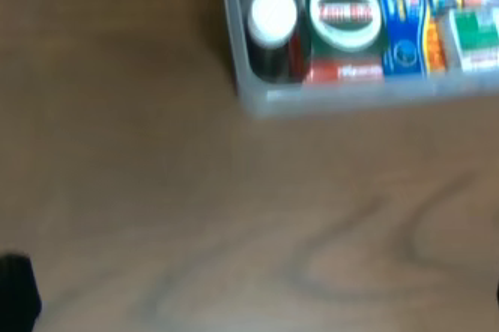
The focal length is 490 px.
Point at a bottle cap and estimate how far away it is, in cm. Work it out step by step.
Pixel: (274, 5)
Edges: (248, 18), (296, 18)
Size in pixels = 296 − 248 = 48 px
Real size ≈ 3.0 cm
Depth = focal length × real size / size in pixels = 490 × 3.0 / 48 = 30.6 cm
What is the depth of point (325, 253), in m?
0.38
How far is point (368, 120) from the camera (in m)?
0.42
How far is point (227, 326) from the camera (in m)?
0.36
